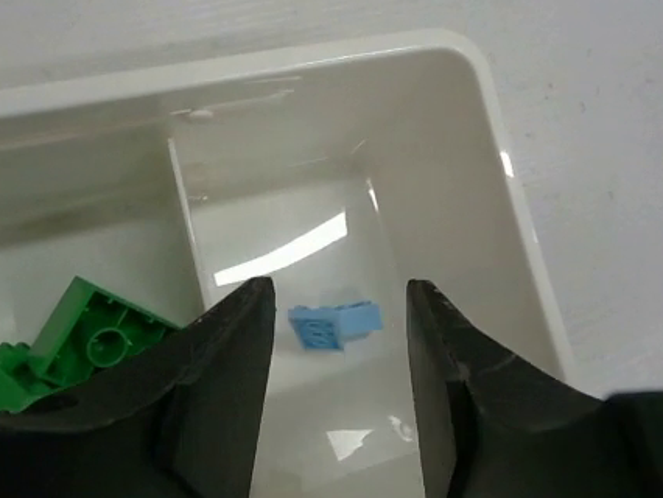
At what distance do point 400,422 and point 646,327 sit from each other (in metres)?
0.12

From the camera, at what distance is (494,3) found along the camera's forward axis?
11.01 inches

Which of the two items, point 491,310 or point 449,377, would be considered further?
point 491,310

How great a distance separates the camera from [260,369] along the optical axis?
13.1cm

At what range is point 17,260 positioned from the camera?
0.23 meters

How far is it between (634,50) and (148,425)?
304 millimetres

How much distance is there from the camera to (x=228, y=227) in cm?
24.0

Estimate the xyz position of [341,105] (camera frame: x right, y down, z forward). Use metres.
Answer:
(0.003, -0.045, 0.188)

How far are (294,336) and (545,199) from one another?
5.04 inches

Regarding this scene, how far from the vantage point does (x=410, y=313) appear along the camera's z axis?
0.448 ft

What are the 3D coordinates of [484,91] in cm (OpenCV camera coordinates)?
(4.3, -4.4, 16.6)

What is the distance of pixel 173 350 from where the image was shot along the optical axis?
0.327 feet

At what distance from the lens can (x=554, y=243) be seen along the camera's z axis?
0.877 ft

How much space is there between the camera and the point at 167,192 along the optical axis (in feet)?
0.75

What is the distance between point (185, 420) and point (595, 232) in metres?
0.24

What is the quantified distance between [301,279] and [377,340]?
0.04 meters

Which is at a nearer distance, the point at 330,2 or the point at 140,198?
the point at 140,198

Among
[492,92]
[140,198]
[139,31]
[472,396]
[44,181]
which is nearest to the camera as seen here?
[472,396]

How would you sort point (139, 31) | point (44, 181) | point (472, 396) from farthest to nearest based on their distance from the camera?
point (139, 31)
point (44, 181)
point (472, 396)

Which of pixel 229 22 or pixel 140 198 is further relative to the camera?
pixel 229 22

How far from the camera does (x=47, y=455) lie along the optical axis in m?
0.05

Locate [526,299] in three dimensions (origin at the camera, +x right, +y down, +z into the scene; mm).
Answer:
(54, 14, 166)

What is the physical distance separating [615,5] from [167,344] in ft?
0.95
